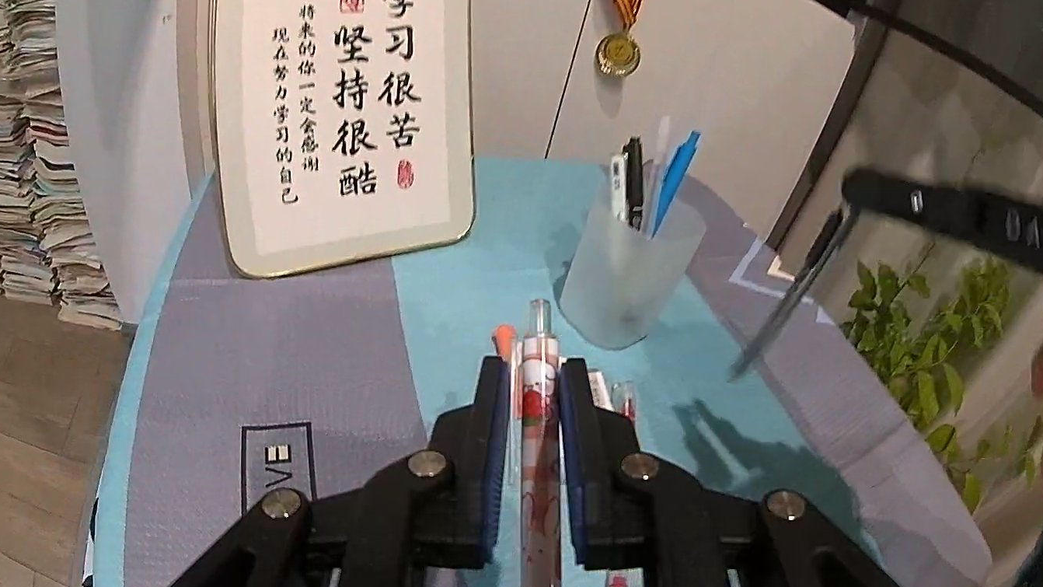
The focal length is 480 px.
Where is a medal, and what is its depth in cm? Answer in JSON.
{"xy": [616, 51], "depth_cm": 62.6}
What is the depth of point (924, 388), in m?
0.51
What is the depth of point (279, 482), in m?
0.19
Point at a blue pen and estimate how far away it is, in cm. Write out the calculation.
Pixel: (685, 150)
Edges: (653, 224), (694, 130)
Span in the image = √((694 - 653)² + (224 - 130)²) = 103 px
True span ≈ 7.1 cm
Distance = focal length · true span / span in the image = 480 · 7.1 / 103 = 33.1 cm
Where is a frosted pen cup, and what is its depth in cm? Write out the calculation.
Pixel: (621, 280)
Edges: (577, 245), (673, 290)
Span in the image = √((673 - 577)² + (290 - 245)²) = 106 px
True span ≈ 7.0 cm
Distance = focal length · true span / span in the image = 480 · 7.0 / 106 = 31.7 cm
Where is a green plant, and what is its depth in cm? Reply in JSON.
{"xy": [919, 361], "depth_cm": 54.3}
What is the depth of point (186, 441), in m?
0.18
